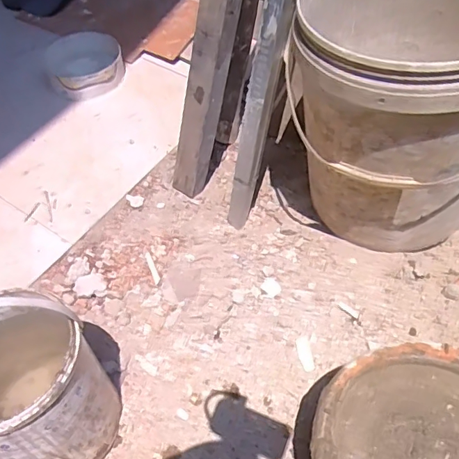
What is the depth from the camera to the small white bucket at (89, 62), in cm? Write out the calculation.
Edges: (44, 67), (125, 67)
Physical size across the line of sight ≈ 18.7 cm
Size in pixels = 125 − 44 = 81 px
Focal length ≈ 470 px
Distance from the camera = focal length × physical size ÷ size in pixels = 470 × 18.7 ÷ 81 = 108.5 cm
